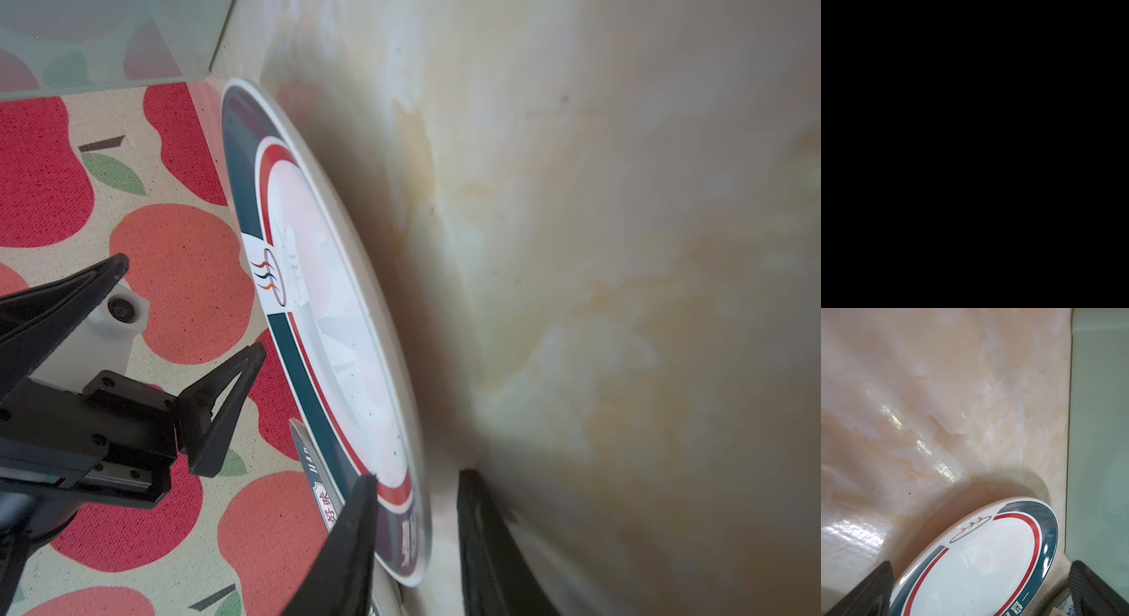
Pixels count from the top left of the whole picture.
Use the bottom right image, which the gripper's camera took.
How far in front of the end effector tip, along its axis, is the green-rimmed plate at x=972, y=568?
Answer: 50 mm
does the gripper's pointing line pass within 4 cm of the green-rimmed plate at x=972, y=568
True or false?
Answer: False
